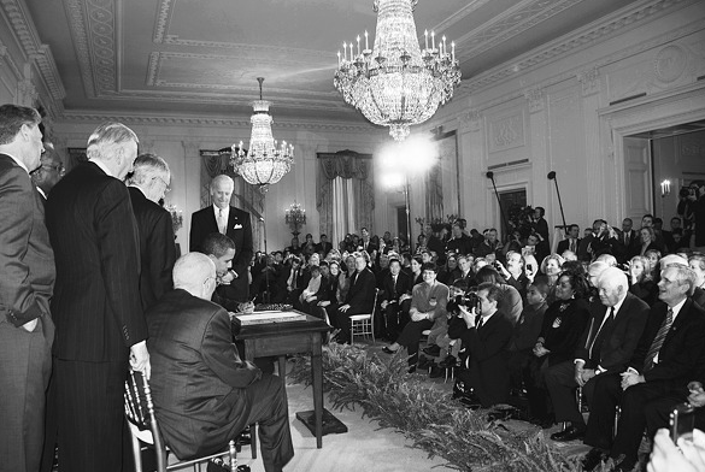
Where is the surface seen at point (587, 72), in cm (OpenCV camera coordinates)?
(402, -280, 1012)

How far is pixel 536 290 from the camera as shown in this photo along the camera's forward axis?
16.6 ft

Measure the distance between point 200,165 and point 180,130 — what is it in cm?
104

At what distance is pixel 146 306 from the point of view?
2.84 meters

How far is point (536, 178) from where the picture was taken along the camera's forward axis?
11.3 metres

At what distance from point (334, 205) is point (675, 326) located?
1444cm

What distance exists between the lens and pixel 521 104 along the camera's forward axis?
1174 centimetres

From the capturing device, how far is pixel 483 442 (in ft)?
11.3

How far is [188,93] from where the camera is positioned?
1330 cm

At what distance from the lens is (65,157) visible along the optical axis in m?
14.6

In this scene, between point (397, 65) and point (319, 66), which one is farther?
point (319, 66)

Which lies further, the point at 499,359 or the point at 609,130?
the point at 609,130

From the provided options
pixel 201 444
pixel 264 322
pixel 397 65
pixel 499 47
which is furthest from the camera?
pixel 499 47

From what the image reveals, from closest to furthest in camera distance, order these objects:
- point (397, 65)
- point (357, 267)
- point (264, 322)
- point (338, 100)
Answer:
1. point (264, 322)
2. point (397, 65)
3. point (357, 267)
4. point (338, 100)

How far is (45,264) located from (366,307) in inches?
254

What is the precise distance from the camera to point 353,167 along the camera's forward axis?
16.9 metres

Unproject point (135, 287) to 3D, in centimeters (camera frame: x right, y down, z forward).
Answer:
(-87, 21, 237)

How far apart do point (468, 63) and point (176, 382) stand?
1040 cm

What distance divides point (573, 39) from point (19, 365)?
9.97 metres

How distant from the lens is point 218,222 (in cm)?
437

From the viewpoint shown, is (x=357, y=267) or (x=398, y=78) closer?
(x=398, y=78)

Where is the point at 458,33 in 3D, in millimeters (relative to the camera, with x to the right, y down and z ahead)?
(1768, -3387, 9847)

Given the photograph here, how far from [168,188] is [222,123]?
42.4ft
